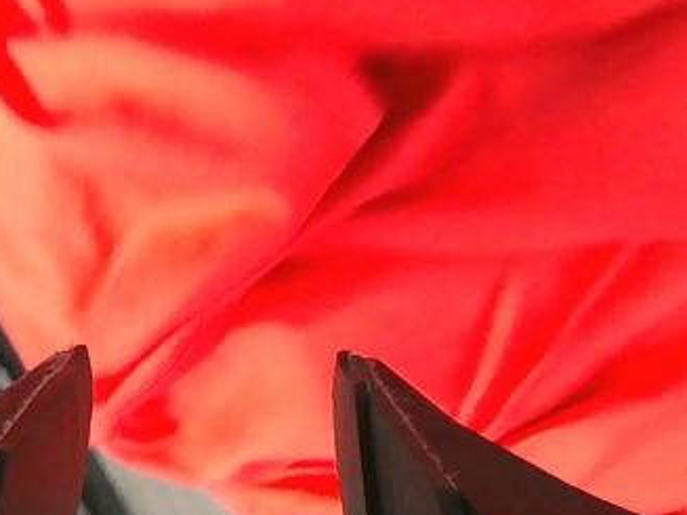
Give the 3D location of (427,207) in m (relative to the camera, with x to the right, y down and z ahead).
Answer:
(0.018, -0.011, 0.189)

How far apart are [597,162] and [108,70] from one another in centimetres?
10.5

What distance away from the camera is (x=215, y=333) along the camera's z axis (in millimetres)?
204

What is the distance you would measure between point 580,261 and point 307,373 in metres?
0.069

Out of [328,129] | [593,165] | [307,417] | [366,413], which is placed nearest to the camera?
[366,413]

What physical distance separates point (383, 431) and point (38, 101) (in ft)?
0.345

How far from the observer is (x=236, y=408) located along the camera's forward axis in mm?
216

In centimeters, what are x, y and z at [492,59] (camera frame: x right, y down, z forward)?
(3.1, -4.2, 18.3)

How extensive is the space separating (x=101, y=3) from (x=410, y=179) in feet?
0.254

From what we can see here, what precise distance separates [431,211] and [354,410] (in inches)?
2.49

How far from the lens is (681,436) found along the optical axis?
0.673ft

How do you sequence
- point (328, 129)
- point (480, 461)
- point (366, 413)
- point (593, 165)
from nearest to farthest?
point (480, 461) → point (366, 413) → point (328, 129) → point (593, 165)

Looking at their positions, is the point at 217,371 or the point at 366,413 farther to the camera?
the point at 217,371

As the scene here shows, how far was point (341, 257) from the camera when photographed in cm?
19.9

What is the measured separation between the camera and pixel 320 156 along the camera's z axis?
0.161m

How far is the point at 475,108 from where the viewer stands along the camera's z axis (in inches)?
7.27

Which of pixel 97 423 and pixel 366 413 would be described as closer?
pixel 366 413

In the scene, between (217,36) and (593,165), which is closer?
(217,36)

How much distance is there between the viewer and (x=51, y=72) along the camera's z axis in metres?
0.166

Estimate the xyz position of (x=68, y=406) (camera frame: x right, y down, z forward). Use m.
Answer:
(-0.044, 0.024, 0.126)

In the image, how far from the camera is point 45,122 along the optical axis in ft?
0.545

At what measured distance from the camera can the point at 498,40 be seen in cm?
17.6

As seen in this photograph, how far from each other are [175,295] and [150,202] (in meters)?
0.022
